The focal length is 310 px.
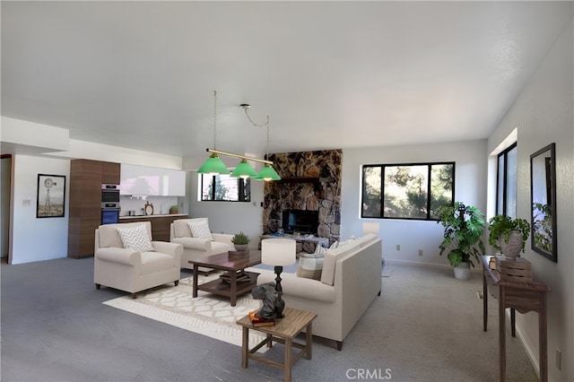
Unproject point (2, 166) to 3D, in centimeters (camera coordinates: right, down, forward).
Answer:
(-601, -52, 646)

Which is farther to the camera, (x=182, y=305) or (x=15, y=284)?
(x=15, y=284)

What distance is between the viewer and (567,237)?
1.99 metres

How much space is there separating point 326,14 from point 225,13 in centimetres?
64

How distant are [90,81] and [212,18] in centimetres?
192

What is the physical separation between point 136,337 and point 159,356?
0.49m

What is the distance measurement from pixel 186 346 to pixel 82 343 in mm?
948

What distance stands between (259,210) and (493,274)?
6.31m

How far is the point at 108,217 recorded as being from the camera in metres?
6.83

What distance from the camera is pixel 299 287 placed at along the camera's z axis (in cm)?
287

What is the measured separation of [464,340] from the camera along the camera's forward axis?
2977 mm

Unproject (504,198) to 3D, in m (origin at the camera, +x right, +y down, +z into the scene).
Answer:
(3.40, 0.12, 4.79)

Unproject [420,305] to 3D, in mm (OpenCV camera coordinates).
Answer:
(1727, 1483, 3967)

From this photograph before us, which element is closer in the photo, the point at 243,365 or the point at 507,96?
the point at 243,365

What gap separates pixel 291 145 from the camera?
22.5 ft

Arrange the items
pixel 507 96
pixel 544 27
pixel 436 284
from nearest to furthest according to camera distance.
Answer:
pixel 544 27, pixel 507 96, pixel 436 284

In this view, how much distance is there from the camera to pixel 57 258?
20.9 feet

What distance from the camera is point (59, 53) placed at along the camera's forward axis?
2570mm

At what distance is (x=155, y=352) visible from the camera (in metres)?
2.64

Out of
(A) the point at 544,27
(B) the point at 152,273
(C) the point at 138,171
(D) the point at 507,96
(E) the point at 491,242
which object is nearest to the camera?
(A) the point at 544,27

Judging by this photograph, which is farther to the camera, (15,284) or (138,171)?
(138,171)

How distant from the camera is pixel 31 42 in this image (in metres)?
2.40

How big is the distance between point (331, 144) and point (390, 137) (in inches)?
52.3
